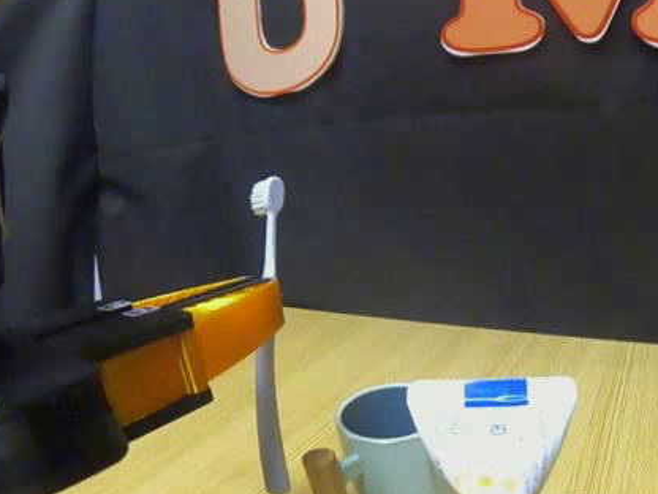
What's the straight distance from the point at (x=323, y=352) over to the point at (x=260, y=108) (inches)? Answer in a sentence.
I get 16.1 in.
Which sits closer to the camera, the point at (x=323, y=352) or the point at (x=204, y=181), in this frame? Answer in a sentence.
The point at (x=323, y=352) is the nearer one.
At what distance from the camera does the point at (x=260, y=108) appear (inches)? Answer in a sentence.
The camera is 28.9 in from the point at (x=260, y=108).
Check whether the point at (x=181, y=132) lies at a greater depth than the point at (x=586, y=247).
Yes
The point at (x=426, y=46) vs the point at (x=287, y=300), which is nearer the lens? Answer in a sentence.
The closer one is the point at (x=426, y=46).
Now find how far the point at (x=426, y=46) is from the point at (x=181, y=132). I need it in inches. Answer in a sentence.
I'd say 18.6 in.
